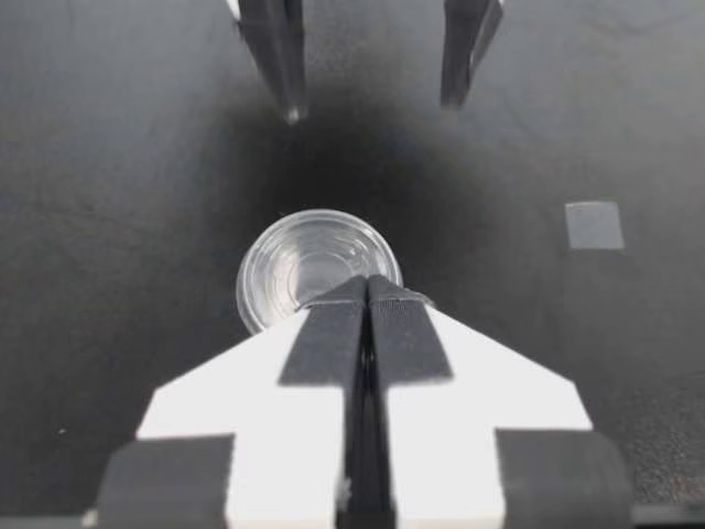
Say the depth of the spot at pixel (107, 352). Measure in meters.
0.213 m
What's the distance from my viewpoint to the spot at pixel (216, 141) in meters?
0.244 m
does the spot at pixel (35, 385) exceed 0.47 m in distance from the camera
Reply YES or NO.
NO
How far is the spot at pixel (141, 355) from me, looking through this camera in meters?
0.214 m
Report the depth value at the spot at pixel (41, 290). Measure in meters.
0.220 m
